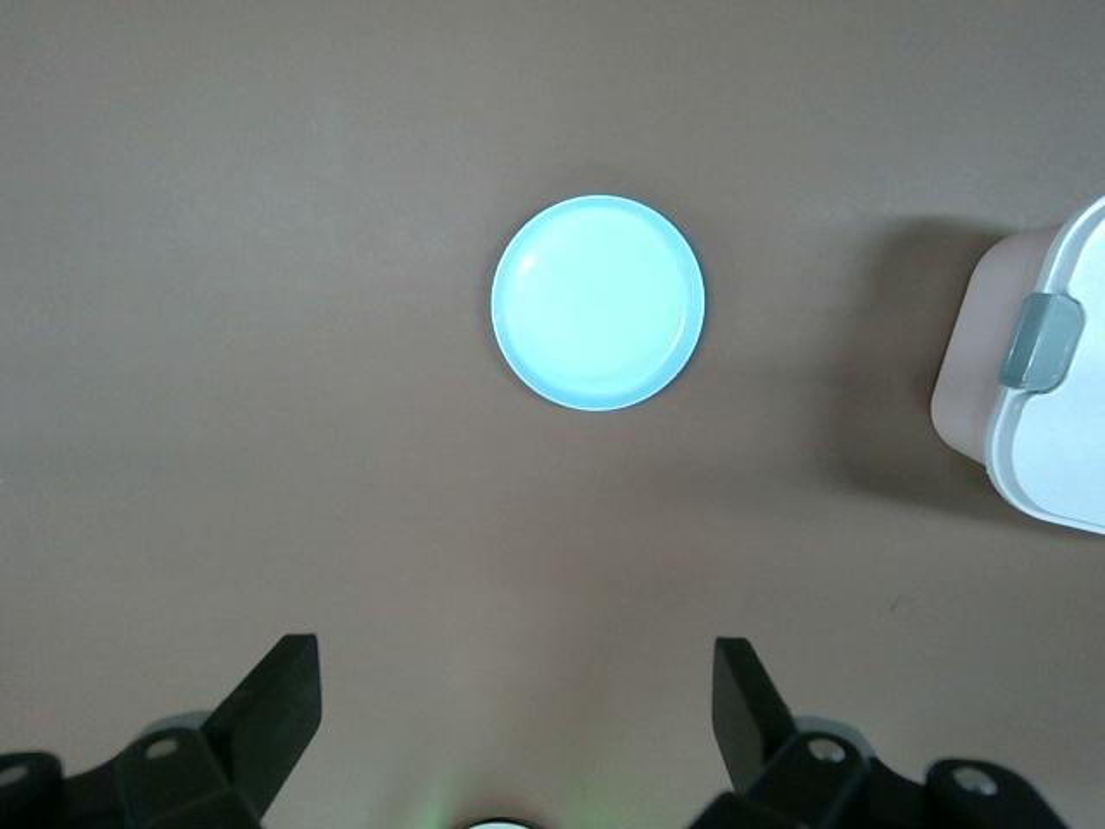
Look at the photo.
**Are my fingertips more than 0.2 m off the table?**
Yep

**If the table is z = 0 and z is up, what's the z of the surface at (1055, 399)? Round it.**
Its height is 0.16 m.

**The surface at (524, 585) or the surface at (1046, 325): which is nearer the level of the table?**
It's the surface at (524, 585).

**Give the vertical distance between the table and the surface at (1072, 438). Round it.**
Its height is 0.16 m.

